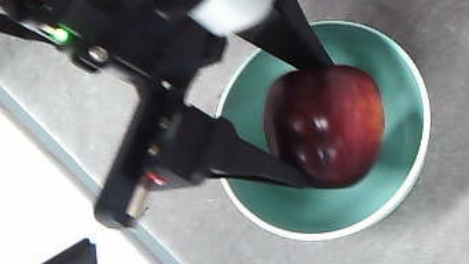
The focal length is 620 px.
1. If the robot picked up the plum and carried it over to the bowl near (398, 84), would it move up or down in the image?
A) up
B) down
A
2. In terms of the image's left and right, which way does the plum go to reach the bowl near (398, 84)?
A) left
B) right
B
3. Is the 3 centimeters finger gap too small to fit the plum?
A) No
B) Yes
B
